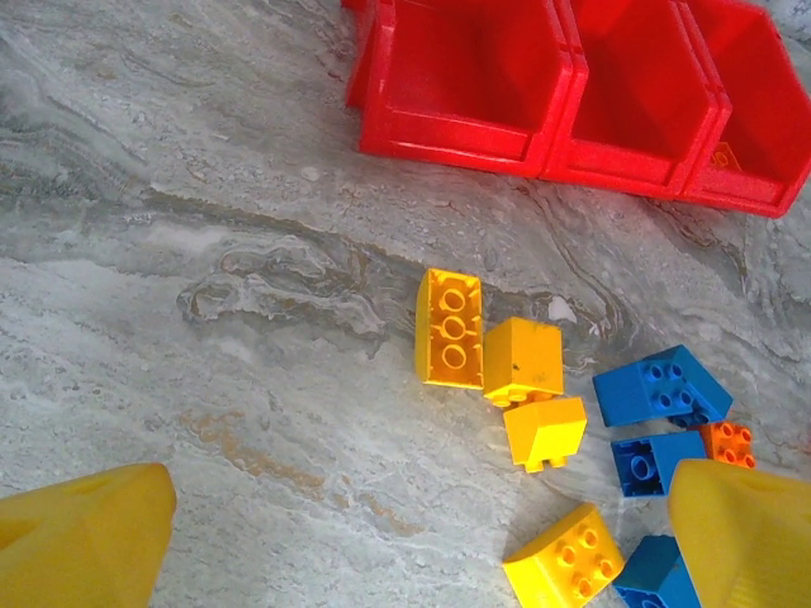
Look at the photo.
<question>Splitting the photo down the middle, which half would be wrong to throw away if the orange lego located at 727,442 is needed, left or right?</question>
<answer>right</answer>
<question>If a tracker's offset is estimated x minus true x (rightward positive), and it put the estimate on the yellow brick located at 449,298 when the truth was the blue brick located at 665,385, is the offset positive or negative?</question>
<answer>negative</answer>
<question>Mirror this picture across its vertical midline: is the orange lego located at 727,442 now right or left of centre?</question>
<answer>left</answer>
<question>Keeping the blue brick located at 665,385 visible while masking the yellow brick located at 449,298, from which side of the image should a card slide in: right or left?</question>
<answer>left</answer>
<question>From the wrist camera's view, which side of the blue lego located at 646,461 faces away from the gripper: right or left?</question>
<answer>right</answer>
